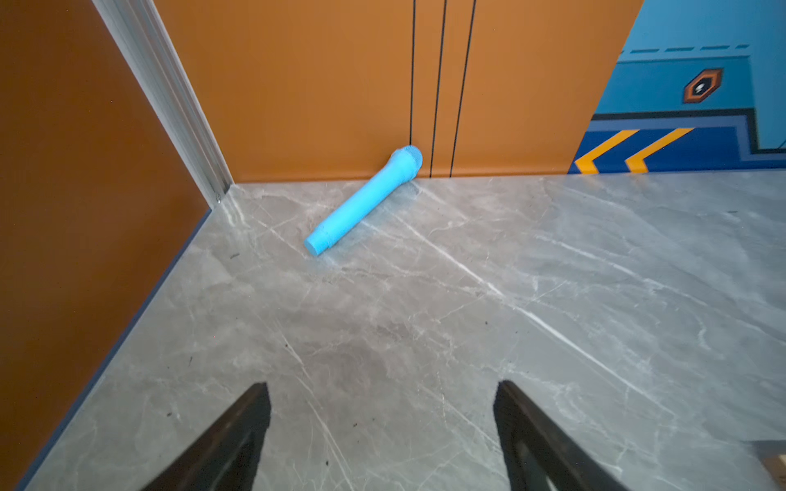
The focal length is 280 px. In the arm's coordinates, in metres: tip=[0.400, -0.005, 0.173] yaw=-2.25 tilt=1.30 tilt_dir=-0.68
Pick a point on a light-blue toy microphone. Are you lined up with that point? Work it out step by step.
Light-blue toy microphone: at (365, 199)
Where the gripper would land if lowered straight down: (384, 485)
Error right in the image ≈ -0.021 m
Error up in the image ≈ 0.279 m
Image right, in the arm's axes = (cos(yaw), sin(yaw)) = (cos(-2.25), sin(-2.25)) = (-0.628, -0.778)
Image up, in the arm's axes = (-sin(yaw), cos(yaw)) = (0.778, -0.628)
Move = error right × image right + error up × image up = -0.021 × (-0.628, -0.778) + 0.279 × (0.778, -0.628) = (0.230, -0.159) m
Goal = tip + move = (0.400, -0.005) + (0.230, -0.159) = (0.630, -0.164) m
Distance to move = √(0.230² + (-0.159)²) = 0.280 m
Lined up (within 0.02 m)? 0.280 ≥ 0.02, so no
